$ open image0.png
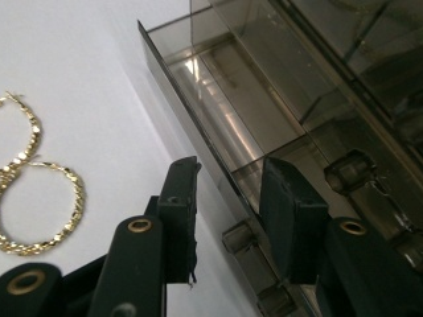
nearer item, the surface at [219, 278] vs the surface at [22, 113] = the surface at [219, 278]
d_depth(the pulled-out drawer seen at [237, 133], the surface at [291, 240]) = 7.5 centimetres
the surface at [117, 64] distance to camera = 15.6 centimetres
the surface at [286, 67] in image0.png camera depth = 9.6 centimetres
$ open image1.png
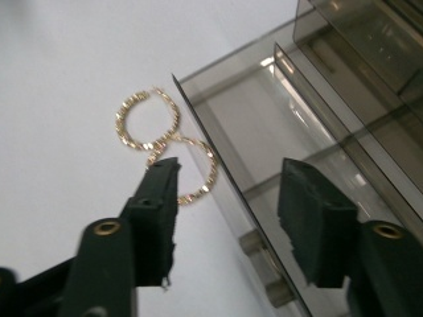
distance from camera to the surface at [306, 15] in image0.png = 8.0 centimetres
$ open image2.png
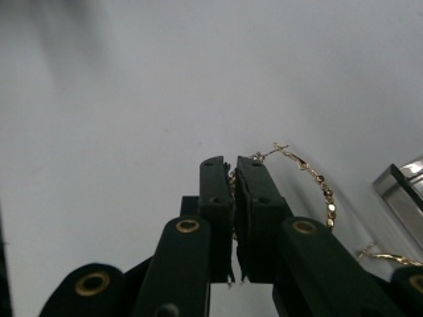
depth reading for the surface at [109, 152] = 16.8 centimetres
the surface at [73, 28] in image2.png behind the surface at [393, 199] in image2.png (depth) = 9.4 centimetres
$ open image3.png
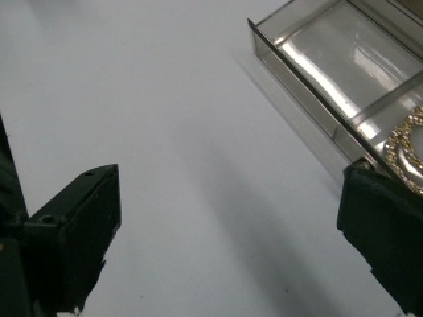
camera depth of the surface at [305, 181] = 15.7 centimetres
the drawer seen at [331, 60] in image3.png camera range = 17.7 centimetres
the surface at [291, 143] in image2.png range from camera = 14.1 centimetres
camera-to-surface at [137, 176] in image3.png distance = 18.3 centimetres
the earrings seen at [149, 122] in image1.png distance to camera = 19.2 centimetres
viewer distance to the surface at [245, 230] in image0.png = 10.2 centimetres
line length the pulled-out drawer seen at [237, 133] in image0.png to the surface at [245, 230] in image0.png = 5.6 centimetres
